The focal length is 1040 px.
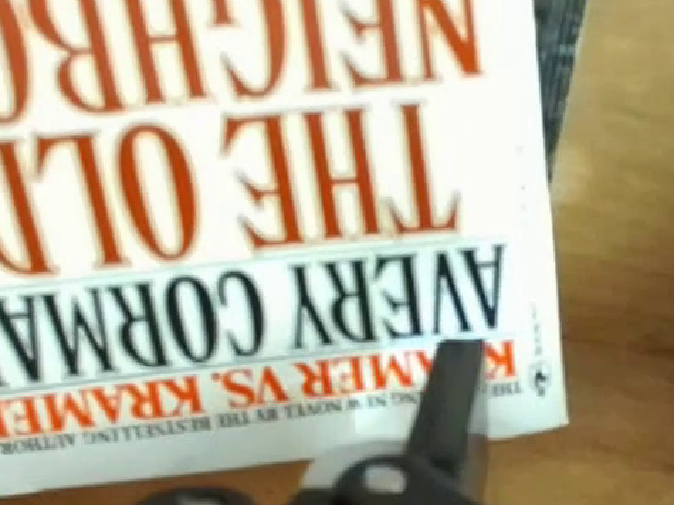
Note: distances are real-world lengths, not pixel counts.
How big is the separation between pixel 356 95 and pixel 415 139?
1.1cm

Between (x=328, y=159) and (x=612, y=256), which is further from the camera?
(x=612, y=256)

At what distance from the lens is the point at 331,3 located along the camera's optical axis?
0.530ft

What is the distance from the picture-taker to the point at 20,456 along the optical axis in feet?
0.634

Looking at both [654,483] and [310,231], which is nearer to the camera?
[310,231]

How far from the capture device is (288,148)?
0.170 metres

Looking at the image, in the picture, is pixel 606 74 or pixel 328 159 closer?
pixel 328 159

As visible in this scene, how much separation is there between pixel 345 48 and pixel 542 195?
3.8cm

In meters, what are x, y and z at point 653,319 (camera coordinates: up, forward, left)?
(-0.015, 0.223, -0.070)

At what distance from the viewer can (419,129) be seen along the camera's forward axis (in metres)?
0.166

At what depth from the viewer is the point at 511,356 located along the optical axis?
0.579 ft

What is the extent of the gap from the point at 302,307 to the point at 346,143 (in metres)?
0.029

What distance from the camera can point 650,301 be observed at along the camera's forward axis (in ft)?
0.726

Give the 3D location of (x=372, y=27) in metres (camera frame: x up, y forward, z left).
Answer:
(0.034, 0.162, -0.006)

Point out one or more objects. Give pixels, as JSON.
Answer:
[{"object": "white paperback", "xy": [220, 50]}]

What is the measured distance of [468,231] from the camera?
17.0 centimetres

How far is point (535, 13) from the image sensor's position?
17.3 cm
